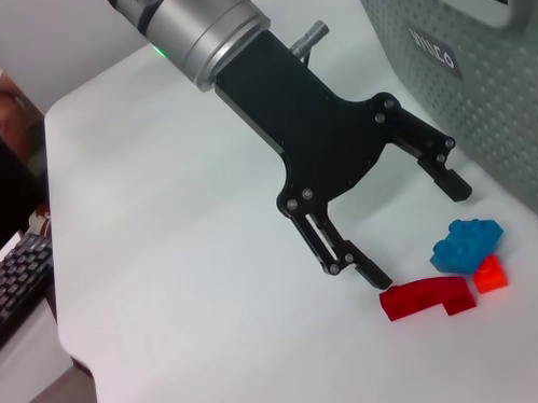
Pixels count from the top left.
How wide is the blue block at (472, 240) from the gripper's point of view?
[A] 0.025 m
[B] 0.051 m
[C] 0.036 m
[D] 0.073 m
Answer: A
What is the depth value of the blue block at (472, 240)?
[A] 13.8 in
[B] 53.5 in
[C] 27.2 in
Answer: A
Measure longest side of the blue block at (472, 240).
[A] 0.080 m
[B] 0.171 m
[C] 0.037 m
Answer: C
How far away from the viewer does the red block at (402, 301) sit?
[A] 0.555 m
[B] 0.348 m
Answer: B
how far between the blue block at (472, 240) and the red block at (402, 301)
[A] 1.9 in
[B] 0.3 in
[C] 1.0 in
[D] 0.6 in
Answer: A
